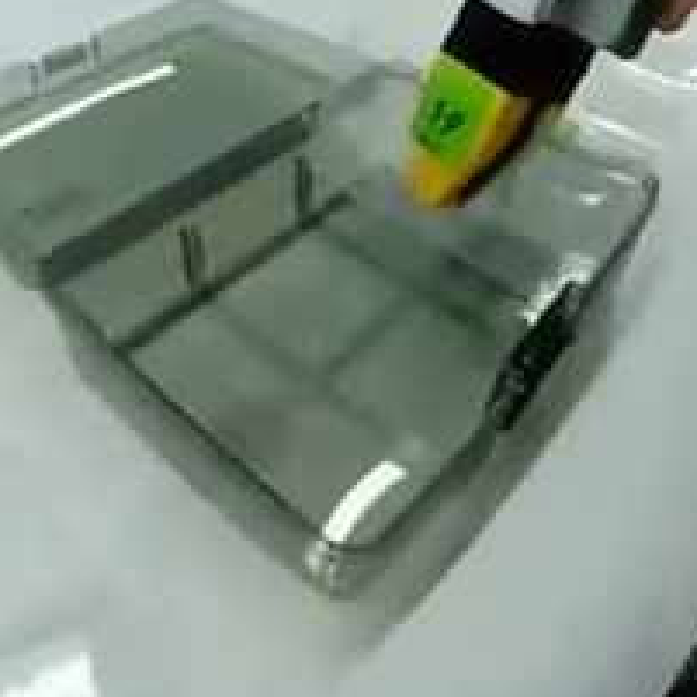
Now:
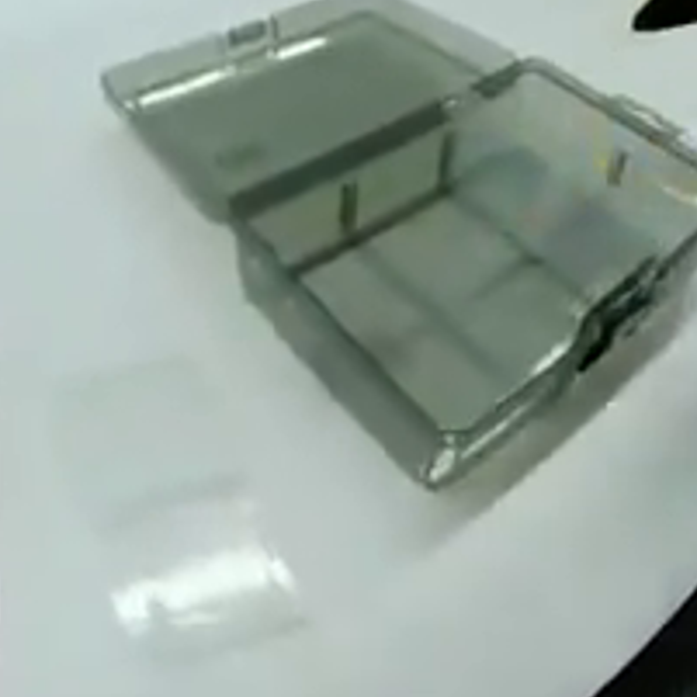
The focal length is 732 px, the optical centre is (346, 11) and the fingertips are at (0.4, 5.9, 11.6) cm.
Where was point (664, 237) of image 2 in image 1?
[580, 254]
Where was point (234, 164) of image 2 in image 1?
[49, 216]
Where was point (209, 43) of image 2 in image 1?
[21, 73]
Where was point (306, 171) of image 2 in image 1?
[138, 216]
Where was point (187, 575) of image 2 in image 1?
out of view
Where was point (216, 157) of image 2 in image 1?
[28, 209]
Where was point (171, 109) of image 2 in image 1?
out of view
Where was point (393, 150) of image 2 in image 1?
[238, 182]
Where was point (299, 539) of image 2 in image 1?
[186, 669]
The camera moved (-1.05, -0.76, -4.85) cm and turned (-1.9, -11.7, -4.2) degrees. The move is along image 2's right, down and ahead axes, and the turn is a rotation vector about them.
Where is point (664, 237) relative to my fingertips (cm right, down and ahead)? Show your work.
In image 1: (580, 254)
Lens distortion: too large to triangulate
Depth by eye: about 27.9 cm
Right of the camera: about 13.4 cm
Down from the camera: about 9.6 cm
Offset = (right, down, depth) - fingertips = (13.4, 9.6, 27.9) - (0.4, 5.9, 11.6) = (13.0, 3.7, 16.3) cm
Between the fingers? no
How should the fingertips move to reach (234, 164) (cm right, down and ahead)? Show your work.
In image 1: (49, 216)
Lens distortion: too large to triangulate
Depth by eye: about 28.4 cm
Right of the camera: about -4.5 cm
Down from the camera: about 6.1 cm
Offset = (right, down, depth) - fingertips = (-4.5, 6.1, 28.4) - (0.4, 5.9, 11.6) = (-4.9, 0.2, 16.8) cm
Between the fingers? no
